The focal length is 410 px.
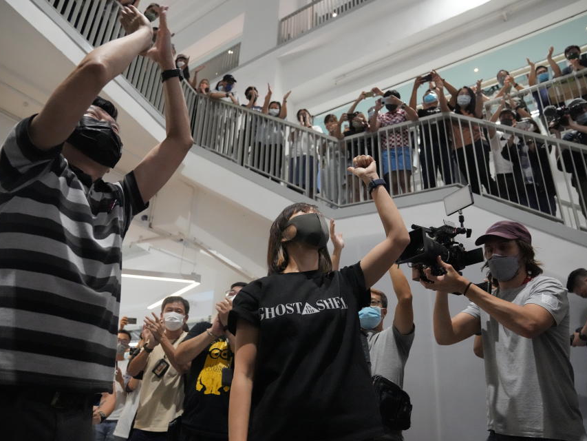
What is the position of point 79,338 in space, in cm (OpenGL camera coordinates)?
(-54, -30, -102)

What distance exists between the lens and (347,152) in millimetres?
5853

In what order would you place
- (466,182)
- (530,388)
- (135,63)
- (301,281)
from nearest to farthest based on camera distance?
1. (301,281)
2. (530,388)
3. (466,182)
4. (135,63)

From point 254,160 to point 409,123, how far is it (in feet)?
7.44

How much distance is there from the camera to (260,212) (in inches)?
224

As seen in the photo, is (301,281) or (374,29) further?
(374,29)

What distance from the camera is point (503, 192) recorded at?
4901 mm

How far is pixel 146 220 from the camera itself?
689 centimetres

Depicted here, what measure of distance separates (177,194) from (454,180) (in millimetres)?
4386

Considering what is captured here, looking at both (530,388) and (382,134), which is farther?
(382,134)

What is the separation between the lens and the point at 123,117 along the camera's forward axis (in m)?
5.48

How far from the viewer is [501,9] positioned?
8604 mm

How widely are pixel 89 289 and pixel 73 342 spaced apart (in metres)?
0.14

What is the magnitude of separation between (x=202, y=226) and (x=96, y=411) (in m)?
3.17

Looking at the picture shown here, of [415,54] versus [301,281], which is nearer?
[301,281]

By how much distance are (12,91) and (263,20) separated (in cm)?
876

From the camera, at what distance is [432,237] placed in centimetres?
226

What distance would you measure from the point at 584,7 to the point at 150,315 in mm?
11466

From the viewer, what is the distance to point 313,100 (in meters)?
11.0

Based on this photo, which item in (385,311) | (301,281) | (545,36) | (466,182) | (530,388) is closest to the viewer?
(301,281)

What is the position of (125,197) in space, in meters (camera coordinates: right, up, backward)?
(-0.57, 0.08, -1.37)

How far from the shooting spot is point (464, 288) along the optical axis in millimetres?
2114

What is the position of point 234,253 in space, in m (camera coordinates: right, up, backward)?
(-0.92, -0.52, -6.29)
